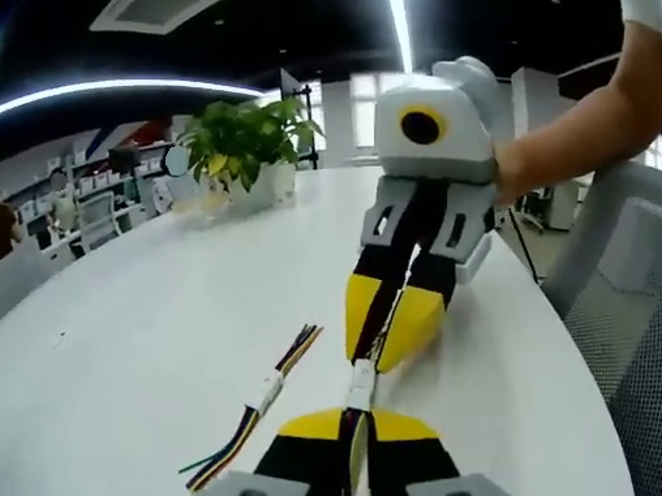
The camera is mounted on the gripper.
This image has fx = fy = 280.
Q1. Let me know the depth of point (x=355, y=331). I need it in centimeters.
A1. 14.1

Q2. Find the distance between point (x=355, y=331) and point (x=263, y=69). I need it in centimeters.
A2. 582.0

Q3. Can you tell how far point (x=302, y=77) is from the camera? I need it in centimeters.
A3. 513.1

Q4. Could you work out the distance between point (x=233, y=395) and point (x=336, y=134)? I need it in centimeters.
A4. 591.5

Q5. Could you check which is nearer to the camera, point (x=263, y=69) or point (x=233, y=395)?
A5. point (x=233, y=395)

